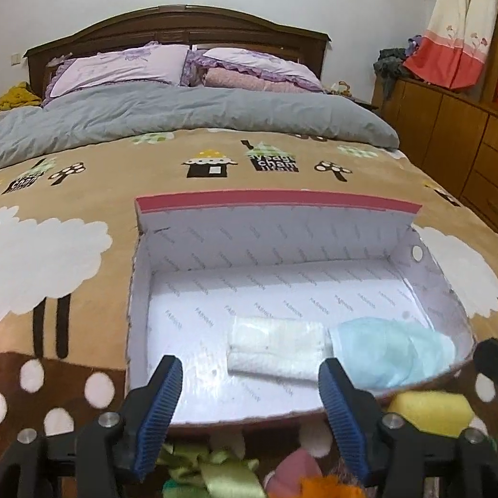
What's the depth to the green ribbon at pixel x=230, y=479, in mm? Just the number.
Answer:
122
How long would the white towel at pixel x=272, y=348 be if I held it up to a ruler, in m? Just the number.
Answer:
0.081
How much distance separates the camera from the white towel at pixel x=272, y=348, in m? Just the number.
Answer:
0.218
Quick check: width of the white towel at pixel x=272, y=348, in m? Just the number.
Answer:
0.046
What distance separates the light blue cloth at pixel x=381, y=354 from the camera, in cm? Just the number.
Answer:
21.1
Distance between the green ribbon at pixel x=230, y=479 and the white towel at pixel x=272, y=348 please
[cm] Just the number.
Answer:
11.1
